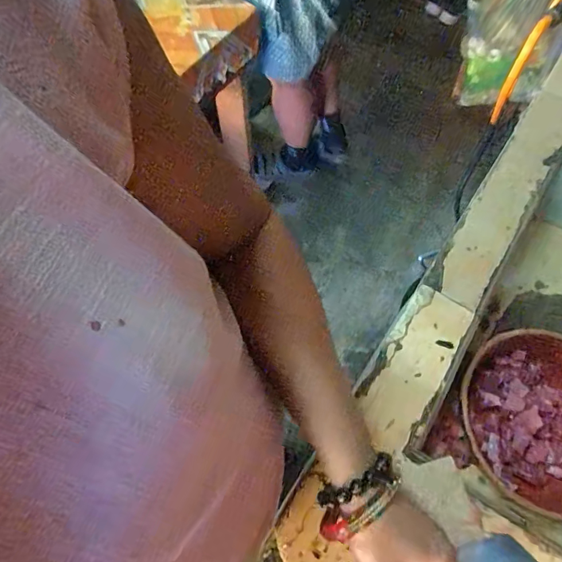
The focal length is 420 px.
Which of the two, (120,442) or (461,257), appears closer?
(120,442)

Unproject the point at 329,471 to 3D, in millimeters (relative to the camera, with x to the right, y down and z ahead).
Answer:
(37, 138, 305)

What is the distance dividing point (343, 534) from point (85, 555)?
0.592ft

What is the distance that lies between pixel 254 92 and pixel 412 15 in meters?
1.175

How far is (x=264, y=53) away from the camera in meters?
0.959

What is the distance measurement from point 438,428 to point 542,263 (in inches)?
12.49

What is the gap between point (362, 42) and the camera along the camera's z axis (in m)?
2.057

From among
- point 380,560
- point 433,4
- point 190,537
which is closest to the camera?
point 190,537

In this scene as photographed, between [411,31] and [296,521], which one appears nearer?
[296,521]

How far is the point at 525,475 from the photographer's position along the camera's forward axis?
0.506m

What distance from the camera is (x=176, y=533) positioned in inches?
7.13

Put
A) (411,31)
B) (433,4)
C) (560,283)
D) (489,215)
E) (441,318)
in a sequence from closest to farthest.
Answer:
(441,318), (489,215), (560,283), (433,4), (411,31)

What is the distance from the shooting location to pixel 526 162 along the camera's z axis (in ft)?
1.855

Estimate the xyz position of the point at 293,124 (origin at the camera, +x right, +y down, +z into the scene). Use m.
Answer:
(0.051, -0.535, 1.416)

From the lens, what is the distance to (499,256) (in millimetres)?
509

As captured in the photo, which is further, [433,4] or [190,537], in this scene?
[433,4]

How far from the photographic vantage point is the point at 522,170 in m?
0.559

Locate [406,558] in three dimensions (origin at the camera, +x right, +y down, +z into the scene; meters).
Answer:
(0.084, 0.183, 0.274)

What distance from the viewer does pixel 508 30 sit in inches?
49.09

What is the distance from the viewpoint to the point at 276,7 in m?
0.845

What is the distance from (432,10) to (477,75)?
535mm

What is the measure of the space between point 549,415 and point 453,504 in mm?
224

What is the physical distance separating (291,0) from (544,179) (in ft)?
1.976
